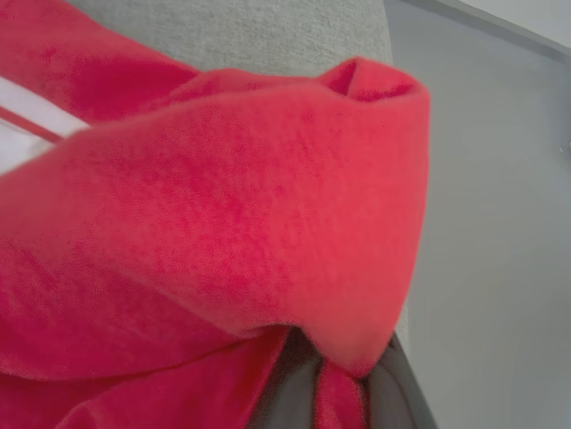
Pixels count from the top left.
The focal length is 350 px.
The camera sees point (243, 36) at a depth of 8.3 inches.
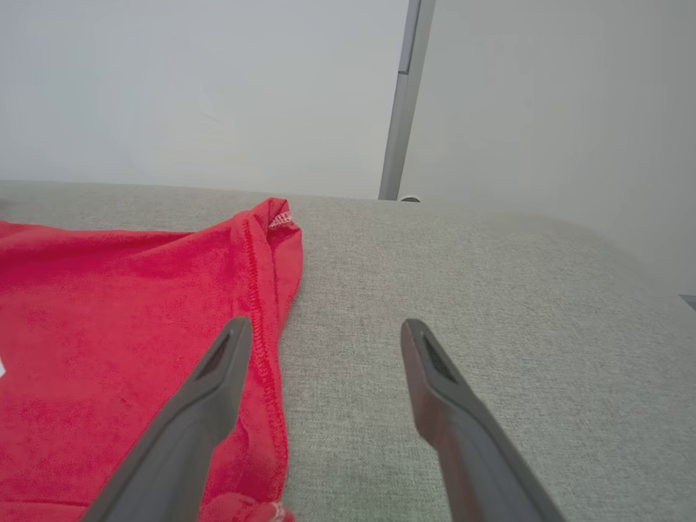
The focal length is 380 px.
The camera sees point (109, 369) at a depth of 6.3 inches.
